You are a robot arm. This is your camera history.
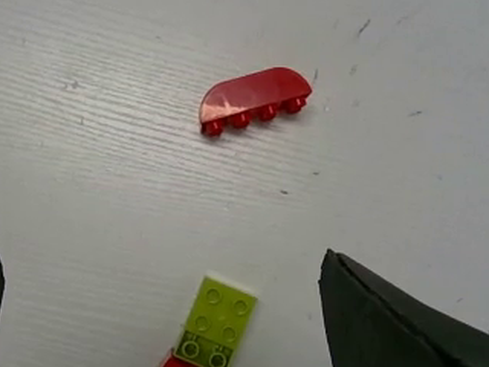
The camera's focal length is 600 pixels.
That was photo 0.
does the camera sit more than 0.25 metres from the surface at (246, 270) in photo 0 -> yes
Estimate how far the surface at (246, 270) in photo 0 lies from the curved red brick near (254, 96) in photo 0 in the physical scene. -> about 0.100 metres
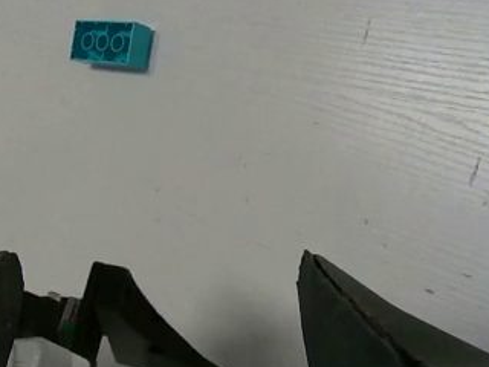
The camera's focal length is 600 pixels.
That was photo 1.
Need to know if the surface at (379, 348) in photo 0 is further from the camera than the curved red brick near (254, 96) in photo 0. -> no
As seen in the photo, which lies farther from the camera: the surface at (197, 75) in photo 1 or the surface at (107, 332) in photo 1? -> the surface at (197, 75) in photo 1
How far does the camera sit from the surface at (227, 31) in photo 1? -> about 0.417 metres
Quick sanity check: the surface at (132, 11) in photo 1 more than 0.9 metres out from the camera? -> no
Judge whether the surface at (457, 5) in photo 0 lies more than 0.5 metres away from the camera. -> no
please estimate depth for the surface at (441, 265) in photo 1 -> about 0.337 metres
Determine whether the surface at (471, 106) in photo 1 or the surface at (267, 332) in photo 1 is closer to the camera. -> the surface at (471, 106) in photo 1
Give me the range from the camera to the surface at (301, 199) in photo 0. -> about 0.359 metres
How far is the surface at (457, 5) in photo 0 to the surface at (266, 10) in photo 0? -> about 0.116 metres
